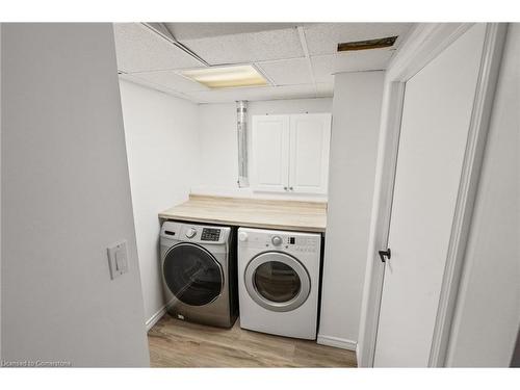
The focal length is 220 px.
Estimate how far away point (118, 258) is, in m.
0.698
